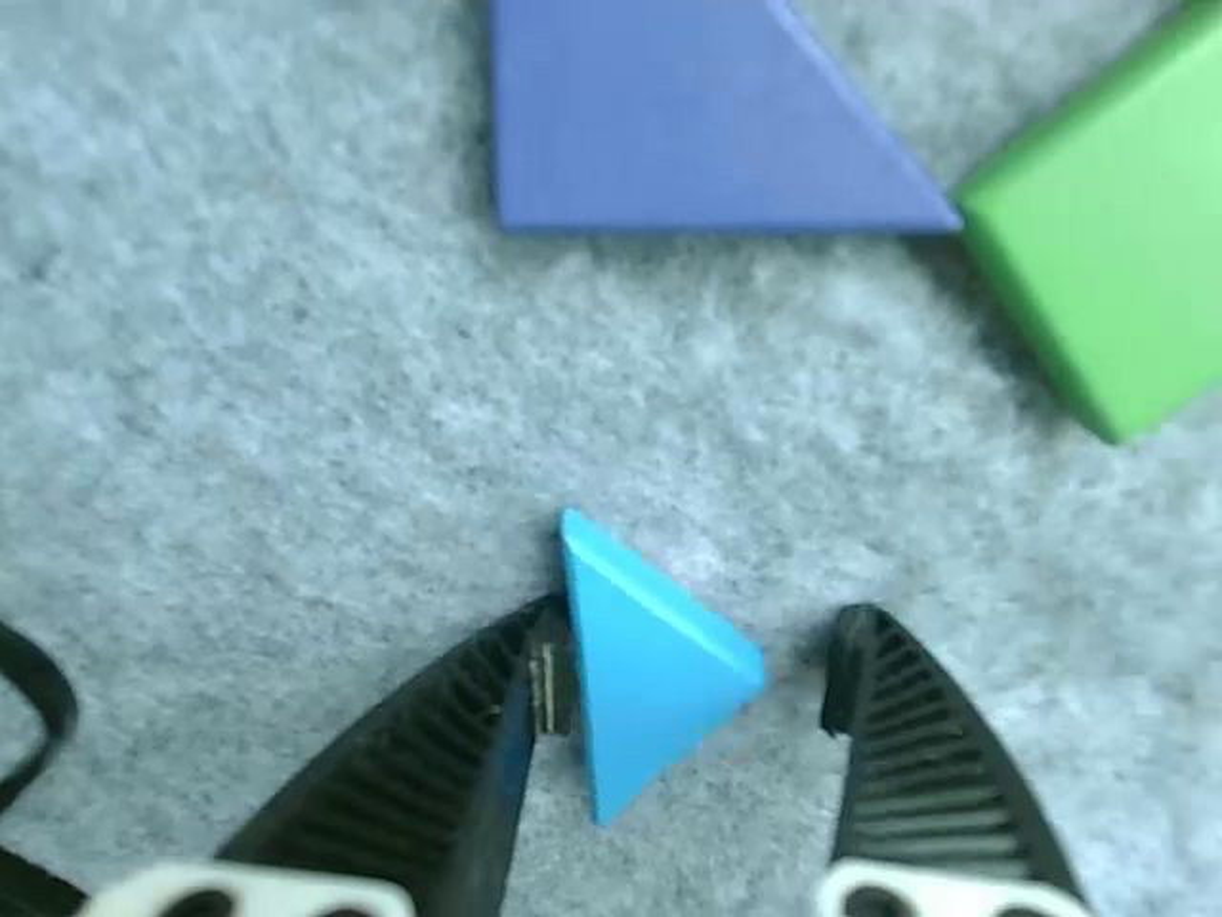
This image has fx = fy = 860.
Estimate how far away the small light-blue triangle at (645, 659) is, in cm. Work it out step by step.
Actual size ≈ 2.4 cm
Edges: (578, 667), (755, 647)
Apparent size = sqrt((755 - 578)^2 + (667 - 647)^2) = 178 px
Depth = focal length * actual size / apparent size = 860 * 2.4 / 178 = 11.6 cm
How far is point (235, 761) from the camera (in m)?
0.13
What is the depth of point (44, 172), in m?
0.09
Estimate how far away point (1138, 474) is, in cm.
10.4
